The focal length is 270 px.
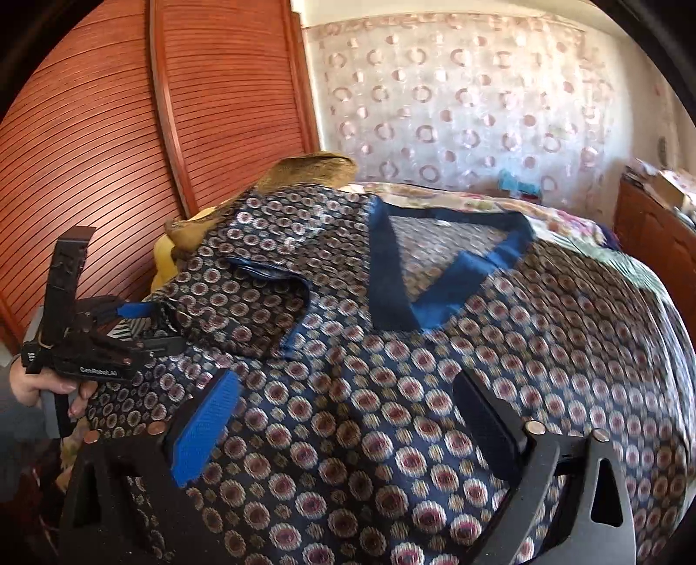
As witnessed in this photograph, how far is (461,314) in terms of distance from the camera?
24.6 cm

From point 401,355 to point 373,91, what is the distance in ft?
6.826

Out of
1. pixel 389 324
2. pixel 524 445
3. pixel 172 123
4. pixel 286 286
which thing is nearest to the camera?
pixel 524 445

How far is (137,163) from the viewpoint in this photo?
52.1 cm

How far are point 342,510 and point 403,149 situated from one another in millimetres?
2114

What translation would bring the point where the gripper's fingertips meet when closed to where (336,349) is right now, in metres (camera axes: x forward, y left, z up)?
(0.106, 0.011, -0.010)

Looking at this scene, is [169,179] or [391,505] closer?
[391,505]

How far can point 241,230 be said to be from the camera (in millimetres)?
344

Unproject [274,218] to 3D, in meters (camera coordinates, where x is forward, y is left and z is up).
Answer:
(0.370, 0.105, 0.113)

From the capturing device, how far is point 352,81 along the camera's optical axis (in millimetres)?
1576

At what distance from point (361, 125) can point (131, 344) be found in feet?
7.026

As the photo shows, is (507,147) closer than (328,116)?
Yes

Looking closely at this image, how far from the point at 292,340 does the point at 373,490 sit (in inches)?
6.08

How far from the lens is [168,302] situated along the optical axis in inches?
10.36

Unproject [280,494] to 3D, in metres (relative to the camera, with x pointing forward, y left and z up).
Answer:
(0.138, 0.044, -0.130)

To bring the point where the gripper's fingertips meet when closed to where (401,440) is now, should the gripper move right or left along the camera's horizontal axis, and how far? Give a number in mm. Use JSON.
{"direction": "right", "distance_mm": 34}

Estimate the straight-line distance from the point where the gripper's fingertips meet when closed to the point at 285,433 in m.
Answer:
0.092

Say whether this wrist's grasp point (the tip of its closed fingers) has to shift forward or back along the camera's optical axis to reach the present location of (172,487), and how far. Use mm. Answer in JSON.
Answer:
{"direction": "back", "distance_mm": 87}

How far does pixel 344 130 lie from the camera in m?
1.889

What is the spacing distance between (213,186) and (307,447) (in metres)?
0.900

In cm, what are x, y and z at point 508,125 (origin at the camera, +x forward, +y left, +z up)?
(130.3, -108.6, 115.8)

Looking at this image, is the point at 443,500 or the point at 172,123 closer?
the point at 443,500

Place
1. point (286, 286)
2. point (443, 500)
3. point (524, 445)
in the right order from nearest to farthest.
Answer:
point (524, 445), point (443, 500), point (286, 286)

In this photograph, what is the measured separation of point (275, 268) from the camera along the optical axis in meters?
0.311

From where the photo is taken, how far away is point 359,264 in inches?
13.12

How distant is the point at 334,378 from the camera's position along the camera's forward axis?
21.0 centimetres

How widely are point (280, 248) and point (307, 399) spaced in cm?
21.9
